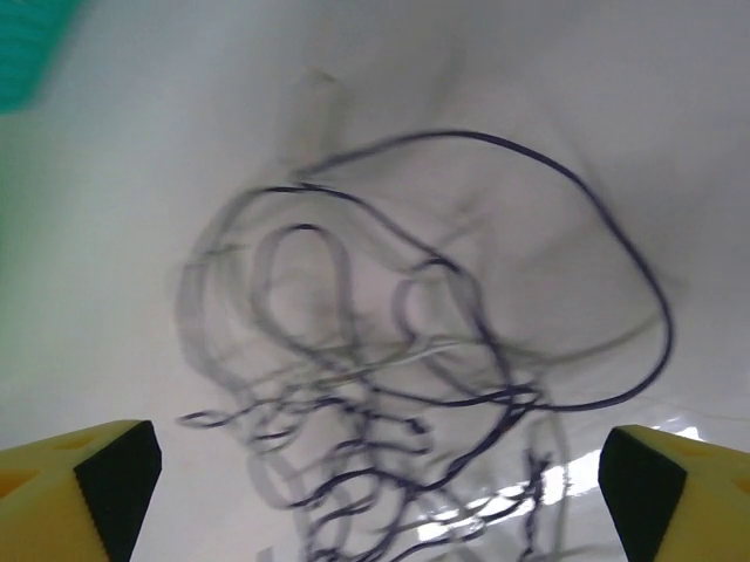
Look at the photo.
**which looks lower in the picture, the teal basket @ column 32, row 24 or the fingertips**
The fingertips are lower in the picture.

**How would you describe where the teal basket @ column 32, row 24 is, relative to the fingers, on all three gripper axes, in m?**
The fingertips need to go 0.143 m left, 0.082 m up and 0.145 m forward.

